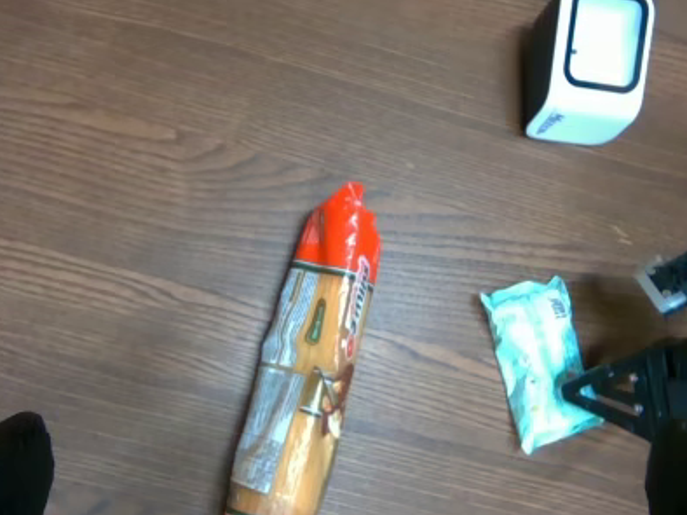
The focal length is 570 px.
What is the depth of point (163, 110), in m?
0.469
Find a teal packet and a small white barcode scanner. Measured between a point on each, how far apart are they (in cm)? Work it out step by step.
Teal packet: at (530, 306), depth ~ 47.5 cm
Small white barcode scanner: at (591, 32), depth ~ 47.5 cm
Difference in the image plane ~ 23.6 cm
Depth difference = 47.5 - 47.5 = 0.0 cm
Distance = sqrt(difference in the image plane**2 + depth difference**2) = sqrt(23.6**2 + 0.0**2) = 23.6 cm
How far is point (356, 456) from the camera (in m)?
0.437
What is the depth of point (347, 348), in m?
0.408
